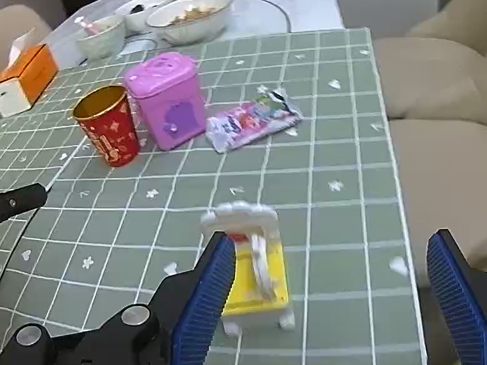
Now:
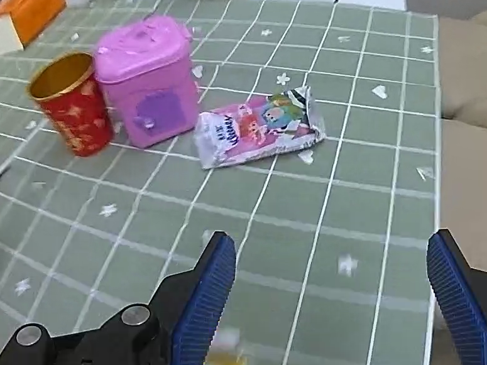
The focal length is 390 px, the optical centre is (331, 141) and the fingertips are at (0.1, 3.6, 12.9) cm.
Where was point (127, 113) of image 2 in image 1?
[156, 122]
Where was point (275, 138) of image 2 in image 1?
[267, 124]
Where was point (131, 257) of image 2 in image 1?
[179, 218]
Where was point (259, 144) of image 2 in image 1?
[256, 129]
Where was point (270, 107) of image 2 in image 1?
[258, 106]
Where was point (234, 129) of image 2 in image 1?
[236, 123]
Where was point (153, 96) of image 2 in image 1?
[176, 105]
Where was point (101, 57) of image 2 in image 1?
[133, 82]
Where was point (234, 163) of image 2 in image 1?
[242, 144]
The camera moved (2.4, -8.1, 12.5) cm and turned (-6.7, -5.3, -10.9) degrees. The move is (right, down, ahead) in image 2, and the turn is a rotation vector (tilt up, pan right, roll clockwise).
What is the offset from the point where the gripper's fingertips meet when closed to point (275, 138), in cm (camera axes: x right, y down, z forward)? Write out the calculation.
Same point in image 1: (267, 124)
Lens distortion: small
With the camera's turn undone = (267, 124) rotated by (6.7, 5.3, 10.9) degrees = (312, 70)
Parallax in y = 70 - 138 = -68 px
Pixels from centre = 70 - 141 = -71 px
Depth = (focal length · move down - pixels from centre · move ahead) / parallax = (390 · (-8.1) - (-71) · 12.5) / (-68) = (-3159 - (-887.5)) / (-68) = -2271.5 / (-68) = 33.4 cm
Right of the camera = (x - centre x) · depth / focal length = (275 - 331) · 33.4 / 390 = -4.8 cm
Down from the camera = (y - centre y) · depth / focal length = (138 - 141) · 33.4 / 390 = -0.3 cm
From the fingertips = (right, down, depth) - fingertips = (-4.8, -0.3, 33.4) - (0.1, 3.6, 12.9) = (-4.9, -3.9, 20.5) cm
Between the fingers? no
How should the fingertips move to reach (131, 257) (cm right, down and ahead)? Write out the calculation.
Same point in image 1: (179, 218)
Lens distortion: too large to triangulate
Depth ≈ 25.2 cm
Right of the camera ≈ -14.8 cm
Down from the camera ≈ 8.6 cm
From the fingertips = (right, down, depth) - fingertips = (-14.8, 8.6, 25.2) - (0.1, 3.6, 12.9) = (-14.9, 5.0, 12.3) cm
Between the fingers? no
